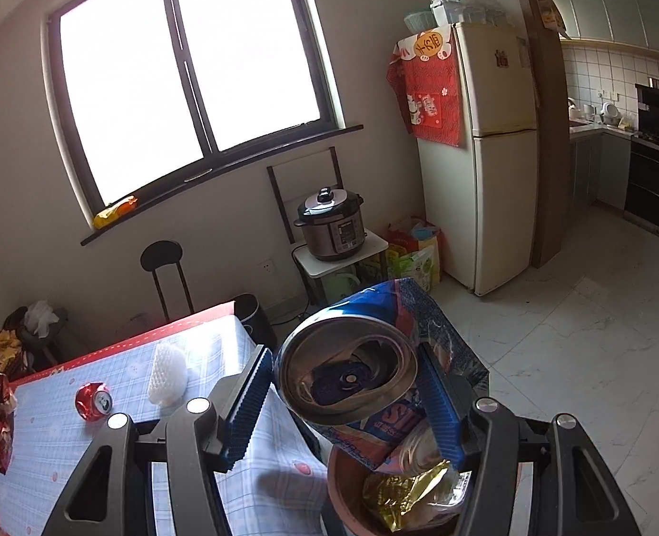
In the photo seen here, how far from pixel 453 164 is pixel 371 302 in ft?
4.397

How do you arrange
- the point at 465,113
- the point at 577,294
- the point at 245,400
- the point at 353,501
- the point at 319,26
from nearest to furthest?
the point at 245,400, the point at 353,501, the point at 465,113, the point at 319,26, the point at 577,294

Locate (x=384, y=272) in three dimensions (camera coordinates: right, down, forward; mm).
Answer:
(266, 21, 1415)

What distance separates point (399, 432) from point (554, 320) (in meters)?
1.540

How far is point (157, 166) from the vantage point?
4.131ft

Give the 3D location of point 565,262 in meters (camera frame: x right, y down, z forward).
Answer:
(1.534, -0.042, 1.463)

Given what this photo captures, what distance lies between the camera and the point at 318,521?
278 millimetres

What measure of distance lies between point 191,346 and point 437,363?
583mm

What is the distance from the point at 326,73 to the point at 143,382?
1.573 metres

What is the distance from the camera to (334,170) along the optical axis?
148.6cm

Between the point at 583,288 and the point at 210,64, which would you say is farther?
the point at 583,288

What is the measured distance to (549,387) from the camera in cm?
89.2

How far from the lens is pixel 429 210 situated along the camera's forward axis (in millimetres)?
1585

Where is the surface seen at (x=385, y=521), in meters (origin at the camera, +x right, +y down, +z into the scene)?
(0.079, 0.375, 0.307)

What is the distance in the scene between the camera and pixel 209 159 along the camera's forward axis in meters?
1.334

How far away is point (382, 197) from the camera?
1653 mm

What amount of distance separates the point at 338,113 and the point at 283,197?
54.5cm

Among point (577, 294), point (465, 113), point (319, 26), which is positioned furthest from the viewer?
point (577, 294)

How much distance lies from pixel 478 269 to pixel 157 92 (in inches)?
73.84

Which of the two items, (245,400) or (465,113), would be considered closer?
(245,400)

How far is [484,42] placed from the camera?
31.26 inches

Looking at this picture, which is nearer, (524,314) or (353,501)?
(353,501)

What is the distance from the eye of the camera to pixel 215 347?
53.9 centimetres
